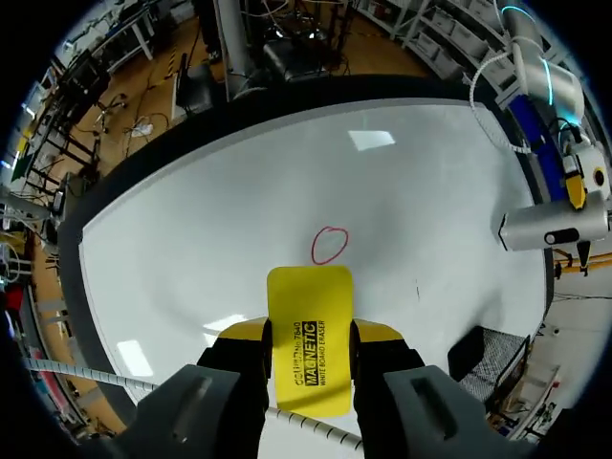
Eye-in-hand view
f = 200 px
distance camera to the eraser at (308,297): 10 centimeters.
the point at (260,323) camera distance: 9 centimeters.
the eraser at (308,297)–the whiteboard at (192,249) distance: 14 centimeters.
